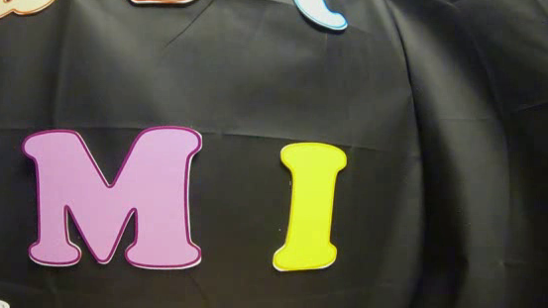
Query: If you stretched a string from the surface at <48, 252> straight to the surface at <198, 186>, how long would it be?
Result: Somewhere around 35.3 centimetres.
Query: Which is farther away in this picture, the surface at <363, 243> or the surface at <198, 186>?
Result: I think the surface at <363, 243>.
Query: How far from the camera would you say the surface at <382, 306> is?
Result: Somewhere near 78.5 centimetres.
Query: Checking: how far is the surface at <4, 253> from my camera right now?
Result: The surface at <4, 253> sits about 43.9 centimetres away.
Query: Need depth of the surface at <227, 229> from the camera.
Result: It's 63.1 centimetres away.
